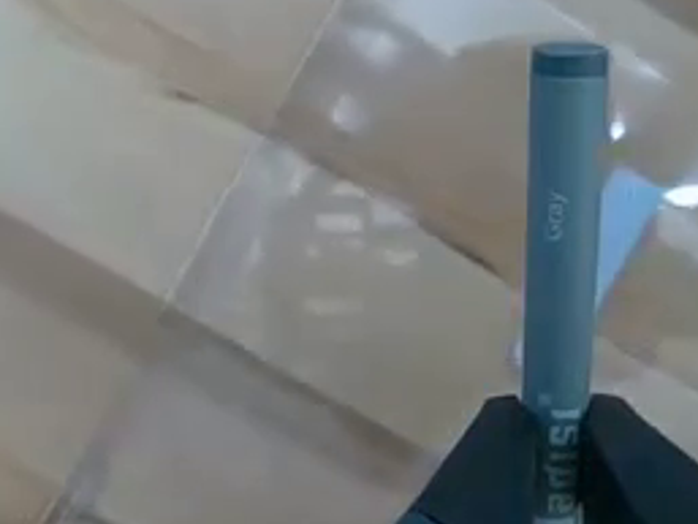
1. Could you estimate how far the surface at (55, 378) is from the camera in inches? Roughly is fine.
around 7 in
2. What is the distance between the camera and the surface at (522, 164) in inches? Roughly is fine.
around 6 in
3. Guess how far the surface at (259, 80) is from the lens. Measure in inches. Roughly is fine.
around 6 in
4. Range to the surface at (691, 134) in inches? Roughly is fine.
around 6 in
5. Range to the surface at (403, 400) in inches? Roughly is fine.
around 6 in
